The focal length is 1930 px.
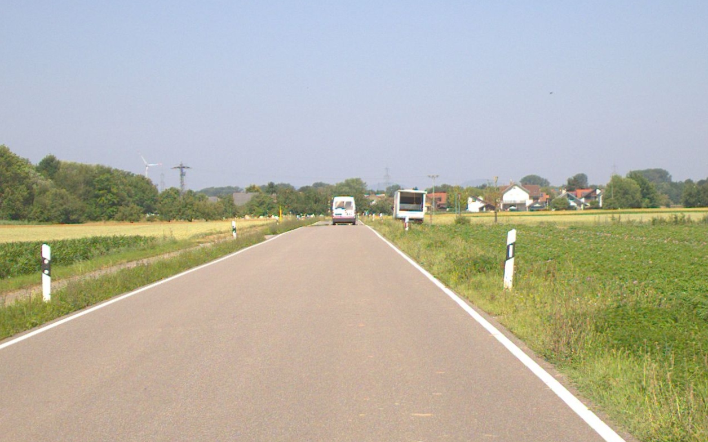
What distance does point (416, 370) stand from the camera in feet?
55.5

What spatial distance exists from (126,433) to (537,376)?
470 cm

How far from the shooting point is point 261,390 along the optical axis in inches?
594

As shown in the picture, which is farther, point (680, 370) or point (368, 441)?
point (680, 370)

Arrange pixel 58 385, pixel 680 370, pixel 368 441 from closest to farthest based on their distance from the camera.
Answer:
pixel 368 441 → pixel 680 370 → pixel 58 385

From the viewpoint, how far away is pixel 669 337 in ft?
54.9

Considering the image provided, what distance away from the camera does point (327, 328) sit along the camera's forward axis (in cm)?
2229

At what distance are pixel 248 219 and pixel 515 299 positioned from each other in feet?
173

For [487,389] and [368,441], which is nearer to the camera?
[368,441]

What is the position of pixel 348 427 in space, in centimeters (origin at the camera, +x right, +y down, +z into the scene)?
(-4, 136, 1283)

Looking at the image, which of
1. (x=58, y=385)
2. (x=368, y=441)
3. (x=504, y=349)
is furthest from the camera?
(x=504, y=349)

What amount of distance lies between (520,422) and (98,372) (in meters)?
5.63

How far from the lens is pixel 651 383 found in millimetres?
14229

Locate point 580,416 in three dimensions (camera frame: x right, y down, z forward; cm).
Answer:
(157, 135, 1339)

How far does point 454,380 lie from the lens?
52.3ft

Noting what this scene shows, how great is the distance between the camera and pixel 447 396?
14.7m

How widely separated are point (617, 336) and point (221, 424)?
5166 mm

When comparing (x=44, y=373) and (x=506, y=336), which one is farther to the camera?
(x=506, y=336)

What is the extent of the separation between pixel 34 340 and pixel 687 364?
30.7ft

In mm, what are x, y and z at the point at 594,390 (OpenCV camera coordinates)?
(1887, 1321, 15135)

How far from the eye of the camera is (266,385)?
15490mm

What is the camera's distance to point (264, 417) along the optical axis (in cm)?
1325

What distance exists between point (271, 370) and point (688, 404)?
530cm
